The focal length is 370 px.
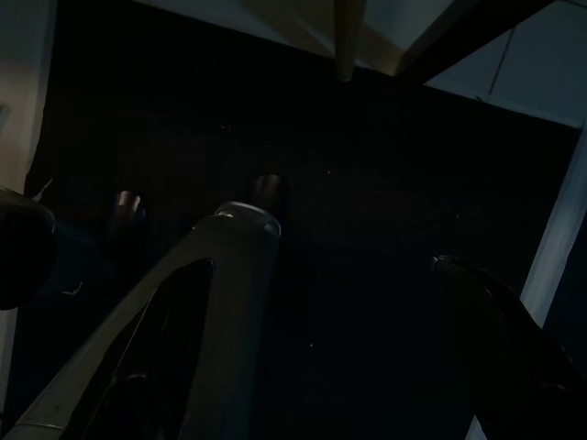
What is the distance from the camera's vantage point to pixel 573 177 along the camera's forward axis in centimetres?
65.7

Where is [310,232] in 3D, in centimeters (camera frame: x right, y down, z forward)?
(3.5, 3.9, 66.5)

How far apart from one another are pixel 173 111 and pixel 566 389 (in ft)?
2.141

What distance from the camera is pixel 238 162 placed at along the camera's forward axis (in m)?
0.645

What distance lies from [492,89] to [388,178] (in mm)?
231

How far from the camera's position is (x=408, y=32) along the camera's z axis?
2.000 feet

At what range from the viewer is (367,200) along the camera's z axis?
25.88 inches

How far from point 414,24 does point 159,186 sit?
51.1cm

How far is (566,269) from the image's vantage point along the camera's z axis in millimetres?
688

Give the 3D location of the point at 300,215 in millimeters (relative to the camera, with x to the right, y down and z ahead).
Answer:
(16, 9, 661)

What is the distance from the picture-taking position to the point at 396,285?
68.2cm

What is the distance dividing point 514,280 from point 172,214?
25.41 inches

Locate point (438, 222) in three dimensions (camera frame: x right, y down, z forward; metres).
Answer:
(0.267, 0.021, 0.666)

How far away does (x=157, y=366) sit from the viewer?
7.1 centimetres

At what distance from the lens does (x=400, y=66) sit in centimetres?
60.9

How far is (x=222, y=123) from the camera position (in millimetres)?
635

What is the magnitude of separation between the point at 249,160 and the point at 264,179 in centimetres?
4.2

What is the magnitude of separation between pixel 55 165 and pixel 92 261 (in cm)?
20.4
